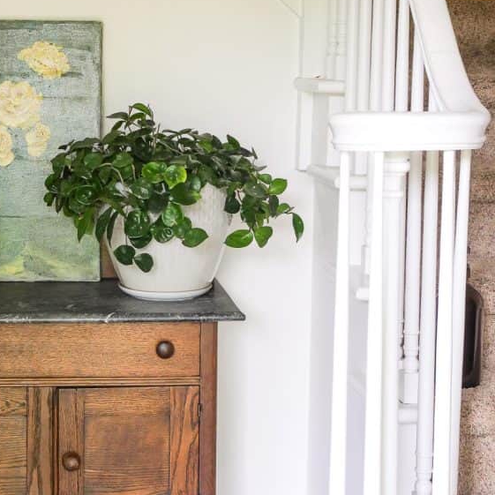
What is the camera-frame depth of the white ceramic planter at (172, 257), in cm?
226.2
